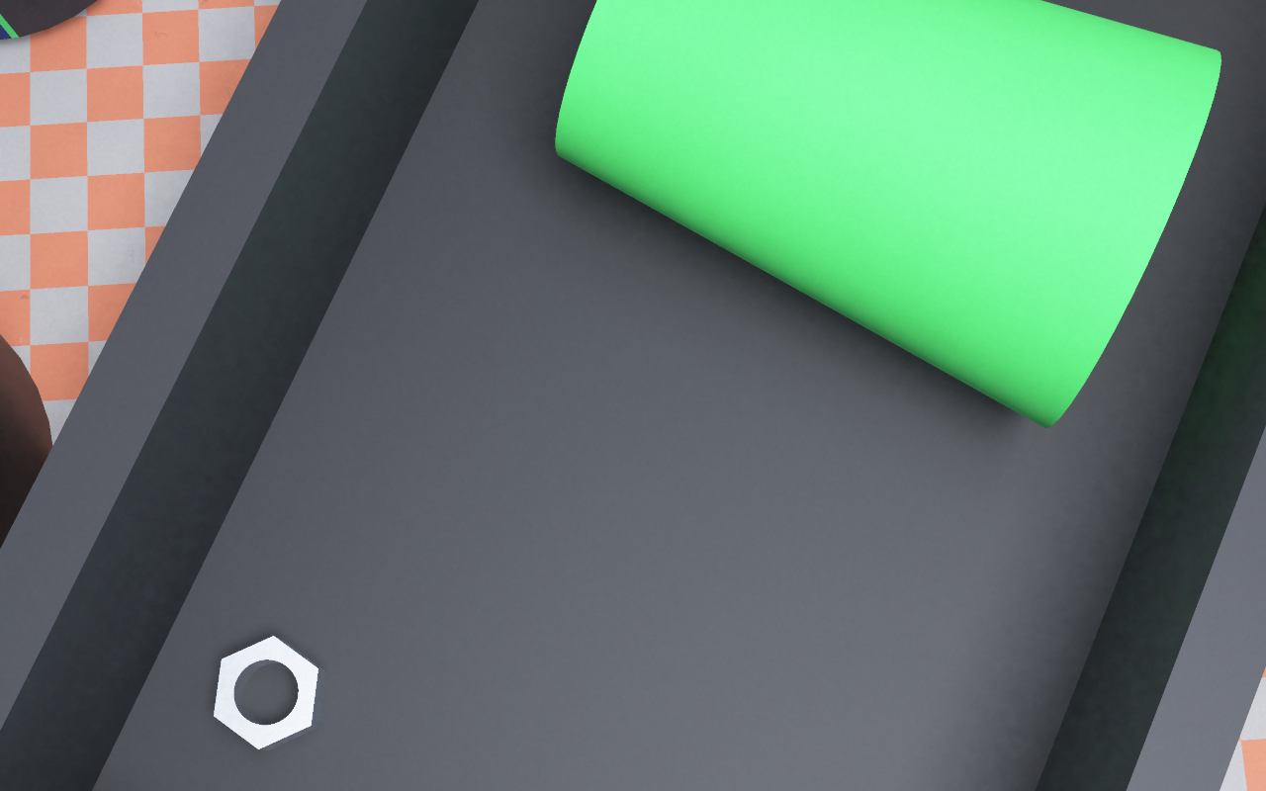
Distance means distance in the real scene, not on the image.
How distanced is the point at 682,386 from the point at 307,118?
0.104 meters

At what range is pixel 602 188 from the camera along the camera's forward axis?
0.408 meters

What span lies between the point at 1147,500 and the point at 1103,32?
10.2 centimetres

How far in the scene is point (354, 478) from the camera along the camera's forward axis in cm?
39.6

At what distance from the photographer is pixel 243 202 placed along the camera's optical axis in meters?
0.332

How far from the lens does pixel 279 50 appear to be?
1.109 feet

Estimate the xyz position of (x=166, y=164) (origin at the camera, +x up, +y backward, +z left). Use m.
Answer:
(0.050, -0.412, 0.100)

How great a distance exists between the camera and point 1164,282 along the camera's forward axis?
0.404 m

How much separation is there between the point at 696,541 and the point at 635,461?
0.068 feet

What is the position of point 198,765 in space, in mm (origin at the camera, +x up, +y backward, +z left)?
(-74, -384, 87)

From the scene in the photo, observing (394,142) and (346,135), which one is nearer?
(346,135)

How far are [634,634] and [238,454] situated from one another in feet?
0.287

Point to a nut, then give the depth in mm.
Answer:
[237, 680], 378 mm

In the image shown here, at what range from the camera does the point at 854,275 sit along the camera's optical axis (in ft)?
1.151

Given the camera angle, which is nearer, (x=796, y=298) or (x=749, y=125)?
(x=749, y=125)

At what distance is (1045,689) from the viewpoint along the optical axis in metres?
0.387

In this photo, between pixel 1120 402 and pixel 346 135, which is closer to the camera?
pixel 346 135

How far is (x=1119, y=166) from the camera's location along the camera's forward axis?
0.329 meters
